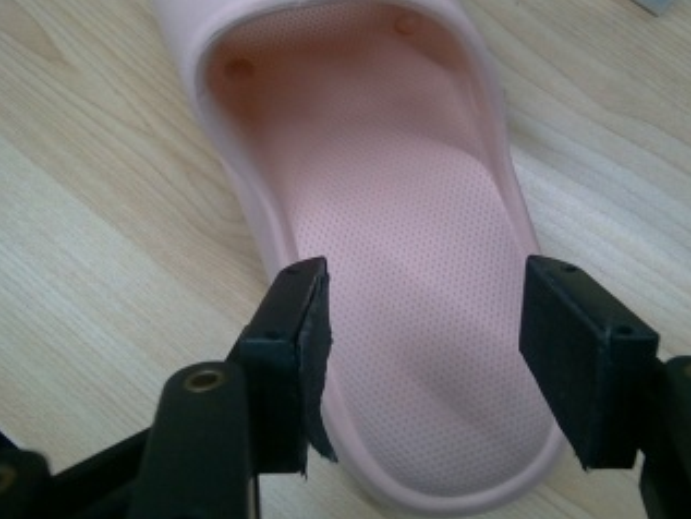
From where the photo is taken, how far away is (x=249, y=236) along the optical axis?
0.19 meters

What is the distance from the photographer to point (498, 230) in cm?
15.0

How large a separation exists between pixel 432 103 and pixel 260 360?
12.5 centimetres

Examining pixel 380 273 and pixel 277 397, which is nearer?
pixel 277 397

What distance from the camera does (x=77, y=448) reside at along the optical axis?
181 millimetres

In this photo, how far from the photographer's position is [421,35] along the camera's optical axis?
172mm

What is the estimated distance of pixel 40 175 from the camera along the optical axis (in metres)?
0.20

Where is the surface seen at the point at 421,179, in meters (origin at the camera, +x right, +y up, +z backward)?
(0.026, 0.027, -0.157)

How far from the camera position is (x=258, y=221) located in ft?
0.51

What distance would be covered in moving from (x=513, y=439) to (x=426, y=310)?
47mm

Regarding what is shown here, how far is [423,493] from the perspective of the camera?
141mm

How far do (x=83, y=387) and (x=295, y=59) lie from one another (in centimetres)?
14.6

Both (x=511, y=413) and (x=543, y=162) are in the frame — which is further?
(x=543, y=162)

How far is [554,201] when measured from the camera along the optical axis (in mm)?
179

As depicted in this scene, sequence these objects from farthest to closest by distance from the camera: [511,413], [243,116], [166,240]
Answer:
[166,240]
[243,116]
[511,413]

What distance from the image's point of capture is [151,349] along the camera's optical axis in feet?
0.60

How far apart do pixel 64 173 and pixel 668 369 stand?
21.5cm

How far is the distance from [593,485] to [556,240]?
0.09m

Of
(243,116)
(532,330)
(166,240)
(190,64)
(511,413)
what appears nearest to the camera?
(532,330)

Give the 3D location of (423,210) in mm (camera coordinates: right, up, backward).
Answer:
(26, 16, -154)

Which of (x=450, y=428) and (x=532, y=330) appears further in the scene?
(x=450, y=428)

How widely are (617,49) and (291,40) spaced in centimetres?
13.4

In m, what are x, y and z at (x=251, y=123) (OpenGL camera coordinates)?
(-0.032, 0.047, -0.167)
